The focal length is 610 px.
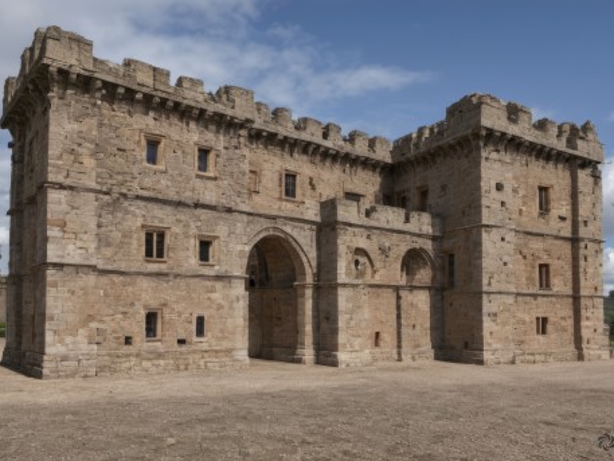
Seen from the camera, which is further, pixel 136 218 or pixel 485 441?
pixel 136 218

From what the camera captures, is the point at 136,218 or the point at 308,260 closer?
the point at 136,218

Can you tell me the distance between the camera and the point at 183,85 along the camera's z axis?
21.3 metres

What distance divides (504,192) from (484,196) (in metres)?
1.26

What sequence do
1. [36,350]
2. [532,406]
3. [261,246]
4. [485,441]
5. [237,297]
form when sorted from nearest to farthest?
[485,441] → [532,406] → [36,350] → [237,297] → [261,246]

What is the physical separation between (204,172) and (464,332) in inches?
498

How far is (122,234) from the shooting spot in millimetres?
19382

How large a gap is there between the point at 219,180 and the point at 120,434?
1306cm

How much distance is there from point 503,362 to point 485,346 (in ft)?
3.54

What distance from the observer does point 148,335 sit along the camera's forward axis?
64.4 feet

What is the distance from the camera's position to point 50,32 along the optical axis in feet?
59.9

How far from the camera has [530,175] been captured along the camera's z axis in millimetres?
27055

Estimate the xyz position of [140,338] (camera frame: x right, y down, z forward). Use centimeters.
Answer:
(-527, 340, 1925)

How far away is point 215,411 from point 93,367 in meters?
7.38

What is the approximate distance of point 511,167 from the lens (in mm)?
26168

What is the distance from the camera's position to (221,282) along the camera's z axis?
21397mm

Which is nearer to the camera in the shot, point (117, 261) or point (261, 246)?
point (117, 261)

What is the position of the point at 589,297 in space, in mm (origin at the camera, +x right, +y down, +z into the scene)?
(13120, 3124, 27956)

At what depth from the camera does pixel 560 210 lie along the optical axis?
92.0ft

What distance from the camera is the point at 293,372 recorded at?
66.3ft

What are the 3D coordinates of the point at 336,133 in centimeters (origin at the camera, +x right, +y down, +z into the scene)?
(133, -435, 2720)

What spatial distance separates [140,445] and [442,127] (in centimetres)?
2168

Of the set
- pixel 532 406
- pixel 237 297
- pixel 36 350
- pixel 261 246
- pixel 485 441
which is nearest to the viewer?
pixel 485 441
